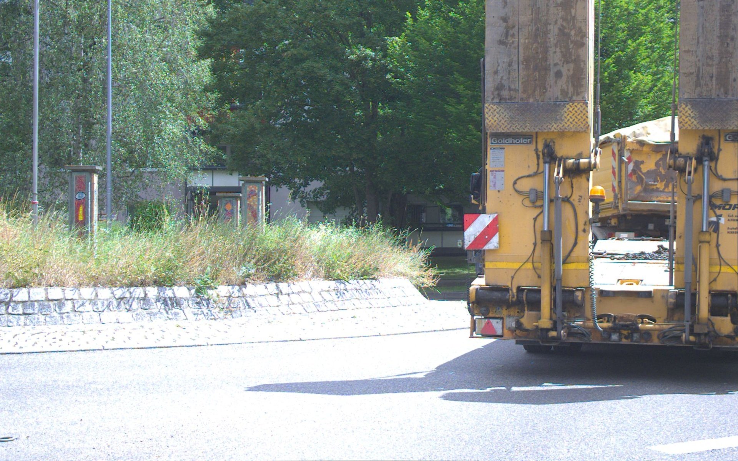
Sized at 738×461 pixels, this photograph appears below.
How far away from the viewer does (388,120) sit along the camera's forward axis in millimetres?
36714

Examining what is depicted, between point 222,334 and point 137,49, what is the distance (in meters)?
26.9

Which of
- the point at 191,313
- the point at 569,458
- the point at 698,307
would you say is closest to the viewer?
the point at 569,458

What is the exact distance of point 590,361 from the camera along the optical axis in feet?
39.2

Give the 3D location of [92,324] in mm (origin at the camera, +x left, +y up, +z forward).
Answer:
(2962, -1056, 14242)

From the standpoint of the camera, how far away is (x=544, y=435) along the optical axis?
8058mm

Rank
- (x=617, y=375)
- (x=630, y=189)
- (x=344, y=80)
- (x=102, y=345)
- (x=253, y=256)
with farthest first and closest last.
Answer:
(x=344, y=80)
(x=630, y=189)
(x=253, y=256)
(x=102, y=345)
(x=617, y=375)

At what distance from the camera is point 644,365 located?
38.1 feet

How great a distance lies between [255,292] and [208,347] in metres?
2.84

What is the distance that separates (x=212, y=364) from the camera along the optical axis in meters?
11.4

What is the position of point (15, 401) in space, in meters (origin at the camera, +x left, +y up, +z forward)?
(2.54, -1.26, 9.54)

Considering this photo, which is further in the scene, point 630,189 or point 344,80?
point 344,80

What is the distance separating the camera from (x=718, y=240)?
32.2 feet

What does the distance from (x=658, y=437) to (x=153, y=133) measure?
106 ft

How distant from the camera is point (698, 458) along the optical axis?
24.4 feet

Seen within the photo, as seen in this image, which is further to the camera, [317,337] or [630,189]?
[630,189]

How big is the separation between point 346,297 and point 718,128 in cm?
735

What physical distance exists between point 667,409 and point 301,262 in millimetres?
7558

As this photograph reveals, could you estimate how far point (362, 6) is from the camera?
3497cm

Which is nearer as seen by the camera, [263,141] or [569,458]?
[569,458]

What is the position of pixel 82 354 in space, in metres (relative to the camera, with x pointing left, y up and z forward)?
(2.62, -1.18, 12.17)

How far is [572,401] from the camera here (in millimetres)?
9609

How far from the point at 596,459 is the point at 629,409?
1.88m
